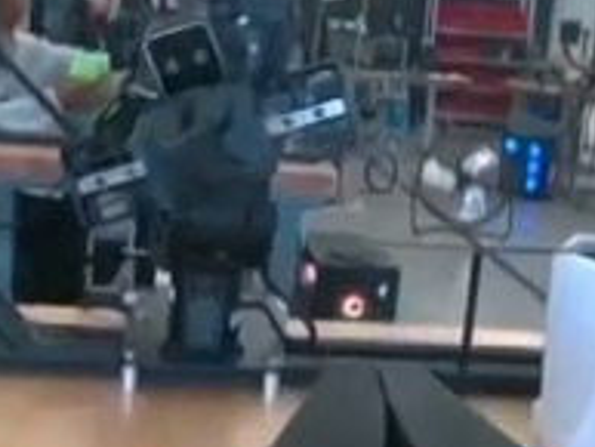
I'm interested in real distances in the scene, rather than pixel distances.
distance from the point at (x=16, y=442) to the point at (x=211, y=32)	292 mm
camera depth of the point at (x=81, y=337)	807 mm
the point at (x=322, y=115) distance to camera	626 mm
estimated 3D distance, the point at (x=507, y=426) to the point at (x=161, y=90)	349 mm
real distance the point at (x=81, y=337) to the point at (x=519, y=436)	352 mm
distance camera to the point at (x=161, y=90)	636 mm
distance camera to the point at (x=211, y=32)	622 mm
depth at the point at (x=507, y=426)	735 mm
